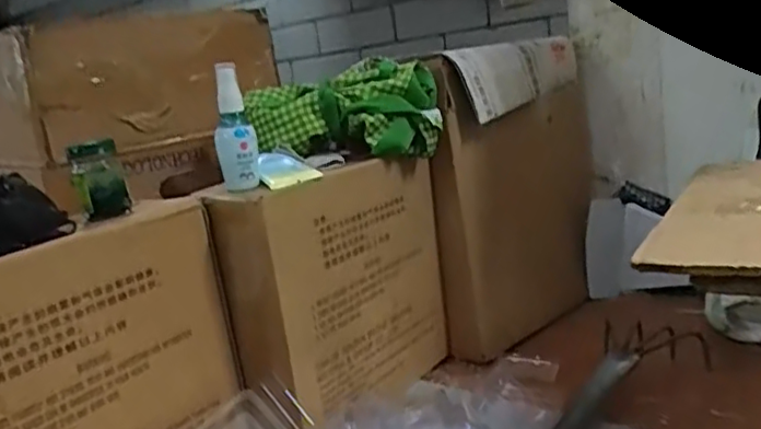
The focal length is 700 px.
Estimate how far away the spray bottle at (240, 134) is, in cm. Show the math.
Edge pixels: (226, 62), (242, 190)
Actual size ~ 12.3 cm
Size in the image = sqrt((242 - 226)**2 + (190 - 62)**2) = 129 px
Depth = focal length * actual size / size in the image = 700 * 12.3 / 129 = 66.7 cm
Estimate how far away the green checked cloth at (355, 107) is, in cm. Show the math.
Edge pixels: (244, 111), (440, 112)
Actual size ~ 22.1 cm
Size in the image = sqrt((440 - 244)**2 + (112 - 111)**2) = 196 px
Depth = focal length * actual size / size in the image = 700 * 22.1 / 196 = 78.9 cm
